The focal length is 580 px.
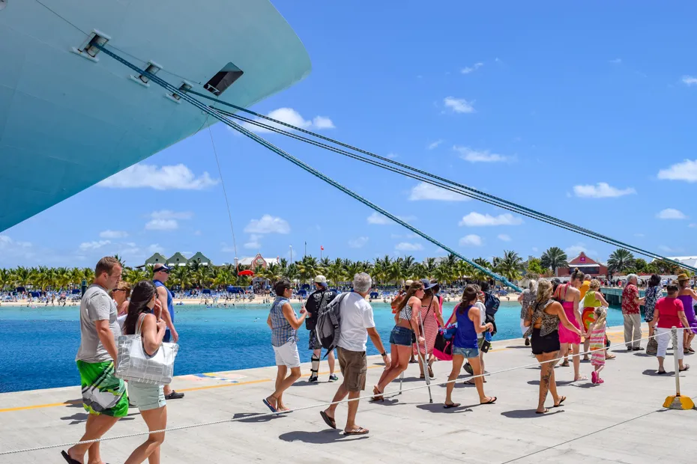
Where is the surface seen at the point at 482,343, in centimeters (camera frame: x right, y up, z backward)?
(185, -155, -795)

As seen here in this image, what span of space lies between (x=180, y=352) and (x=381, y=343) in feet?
50.6

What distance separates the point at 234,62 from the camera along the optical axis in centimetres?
1059

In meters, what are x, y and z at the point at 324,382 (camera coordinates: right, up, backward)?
(-0.34, -2.13, -8.13)

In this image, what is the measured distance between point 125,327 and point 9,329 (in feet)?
108

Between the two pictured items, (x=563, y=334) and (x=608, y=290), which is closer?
(x=563, y=334)

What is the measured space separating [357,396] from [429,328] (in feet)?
7.61

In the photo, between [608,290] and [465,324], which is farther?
[608,290]

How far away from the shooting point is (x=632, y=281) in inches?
419

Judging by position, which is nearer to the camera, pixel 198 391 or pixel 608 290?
pixel 198 391

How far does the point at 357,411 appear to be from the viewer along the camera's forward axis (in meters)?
6.39

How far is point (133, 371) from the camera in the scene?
365 cm

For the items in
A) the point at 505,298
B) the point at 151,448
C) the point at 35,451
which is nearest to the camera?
the point at 151,448

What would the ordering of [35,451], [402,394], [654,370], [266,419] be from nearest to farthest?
[35,451] → [266,419] → [402,394] → [654,370]

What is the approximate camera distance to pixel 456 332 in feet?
22.2

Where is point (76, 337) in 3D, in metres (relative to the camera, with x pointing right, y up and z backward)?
(-12.41, -4.83, -26.25)

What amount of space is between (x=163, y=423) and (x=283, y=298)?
267 cm

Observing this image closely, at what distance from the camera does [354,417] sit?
17.9 ft

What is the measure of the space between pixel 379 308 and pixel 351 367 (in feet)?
174

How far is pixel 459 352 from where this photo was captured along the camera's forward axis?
672 cm

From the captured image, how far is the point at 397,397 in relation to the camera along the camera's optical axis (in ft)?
23.4

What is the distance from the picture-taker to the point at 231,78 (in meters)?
11.2

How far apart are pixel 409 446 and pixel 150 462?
2.20m
